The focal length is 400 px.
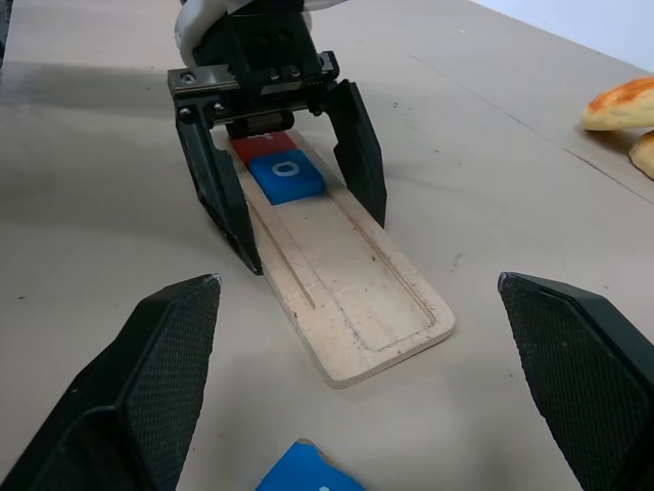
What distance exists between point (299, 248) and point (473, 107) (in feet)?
0.815

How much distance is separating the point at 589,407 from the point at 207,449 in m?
0.102

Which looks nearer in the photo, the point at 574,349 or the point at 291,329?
the point at 574,349

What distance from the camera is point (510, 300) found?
0.097 meters

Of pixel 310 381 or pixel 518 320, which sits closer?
pixel 518 320

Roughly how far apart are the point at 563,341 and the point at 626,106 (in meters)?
0.335

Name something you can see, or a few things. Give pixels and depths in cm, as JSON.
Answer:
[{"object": "red block", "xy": [254, 145], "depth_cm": 23.9}]

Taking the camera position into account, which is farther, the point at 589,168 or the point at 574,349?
the point at 589,168

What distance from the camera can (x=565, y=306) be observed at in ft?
0.243

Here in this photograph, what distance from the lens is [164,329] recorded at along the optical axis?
0.224 ft

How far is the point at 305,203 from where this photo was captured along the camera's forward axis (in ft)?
0.700

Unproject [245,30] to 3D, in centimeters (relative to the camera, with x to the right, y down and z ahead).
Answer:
(-3.2, -9.1, 16.9)

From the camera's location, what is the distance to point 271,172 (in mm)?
220

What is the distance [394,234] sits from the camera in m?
0.205

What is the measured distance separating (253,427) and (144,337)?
7.6 centimetres

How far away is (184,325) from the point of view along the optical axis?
0.077m

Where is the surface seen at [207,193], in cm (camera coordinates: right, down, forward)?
(-4.7, -2.1, 16.6)

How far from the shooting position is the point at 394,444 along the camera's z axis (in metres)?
0.129
